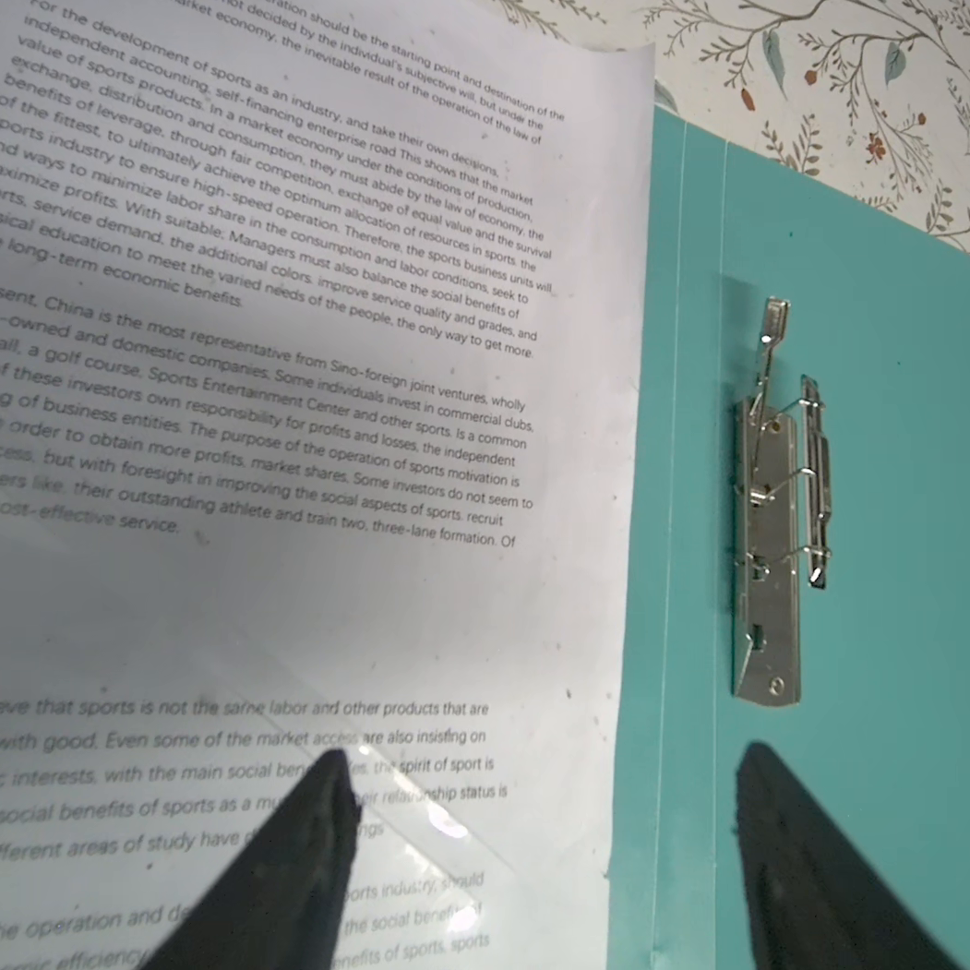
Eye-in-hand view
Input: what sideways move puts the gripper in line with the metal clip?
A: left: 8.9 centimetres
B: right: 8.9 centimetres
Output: B
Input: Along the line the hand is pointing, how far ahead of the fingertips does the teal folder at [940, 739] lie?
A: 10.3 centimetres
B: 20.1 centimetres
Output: A
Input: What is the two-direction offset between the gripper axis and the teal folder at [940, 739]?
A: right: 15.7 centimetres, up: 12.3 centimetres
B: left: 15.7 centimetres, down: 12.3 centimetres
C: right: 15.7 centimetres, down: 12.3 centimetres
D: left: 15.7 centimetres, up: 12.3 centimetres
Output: C
